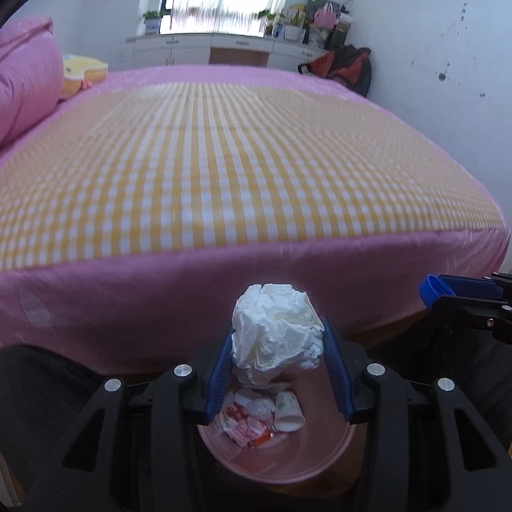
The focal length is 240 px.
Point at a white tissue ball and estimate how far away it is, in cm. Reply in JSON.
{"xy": [279, 329], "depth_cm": 8.9}
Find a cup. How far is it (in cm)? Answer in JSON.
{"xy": [290, 418], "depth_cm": 47.7}
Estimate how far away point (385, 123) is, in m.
0.67
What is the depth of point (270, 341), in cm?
8.8
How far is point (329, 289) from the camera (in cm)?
32.9
